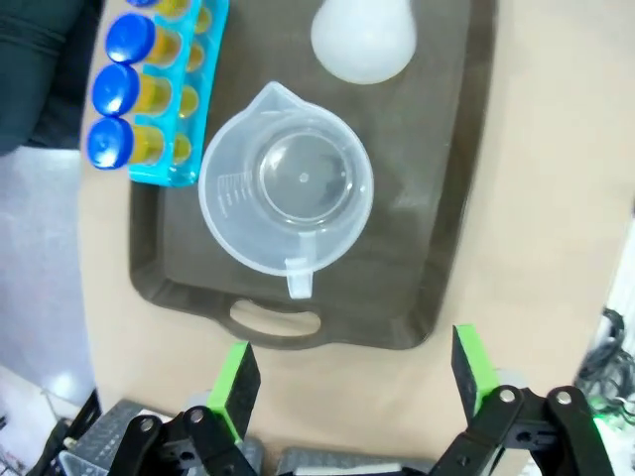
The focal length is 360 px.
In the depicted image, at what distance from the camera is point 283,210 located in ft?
1.010

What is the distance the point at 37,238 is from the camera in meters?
1.342

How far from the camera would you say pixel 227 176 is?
218 mm

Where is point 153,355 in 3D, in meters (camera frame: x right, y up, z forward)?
(-0.189, -0.126, 0.364)

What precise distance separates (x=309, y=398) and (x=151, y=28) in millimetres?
364

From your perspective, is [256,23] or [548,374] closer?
[256,23]

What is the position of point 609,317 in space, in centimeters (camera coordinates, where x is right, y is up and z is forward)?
(47.8, -12.3, 45.0)

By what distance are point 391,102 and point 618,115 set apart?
254mm

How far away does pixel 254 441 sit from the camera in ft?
1.236

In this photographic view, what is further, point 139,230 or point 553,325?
point 553,325

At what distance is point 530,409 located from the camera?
85mm

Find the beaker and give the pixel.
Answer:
(288, 193)

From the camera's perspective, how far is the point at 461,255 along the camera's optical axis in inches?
12.37

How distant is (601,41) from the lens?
0.804 feet

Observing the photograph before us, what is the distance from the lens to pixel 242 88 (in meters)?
0.281

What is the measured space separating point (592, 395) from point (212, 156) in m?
0.693

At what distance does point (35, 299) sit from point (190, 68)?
1.859 meters

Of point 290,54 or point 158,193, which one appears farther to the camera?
point 158,193
